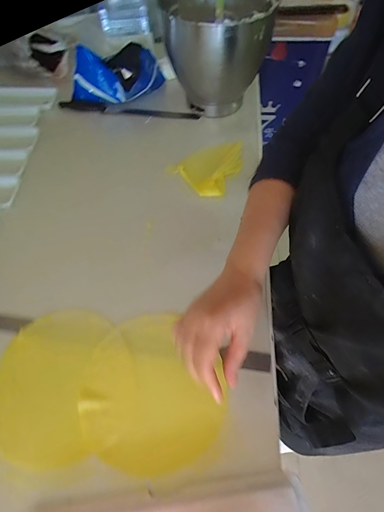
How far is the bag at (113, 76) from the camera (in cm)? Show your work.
Endpoints: (73, 82), (164, 77)
Real span ≈ 22.2 cm
Apparent span = √((164 - 73)² + (82 - 77)²) = 91 px
Focal length ≈ 290 px
Distance from the camera = focal length · real span / apparent span = 290 · 22.2 / 91 = 70.7 cm
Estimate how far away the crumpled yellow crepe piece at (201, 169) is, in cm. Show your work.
Endpoints: (169, 169), (241, 168)
Real span ≈ 15.4 cm
Apparent span = √((241 - 169)² + (169 - 168)²) = 72 px
Distance from the camera = focal length · real span / apparent span = 290 · 15.4 / 72 = 62.0 cm
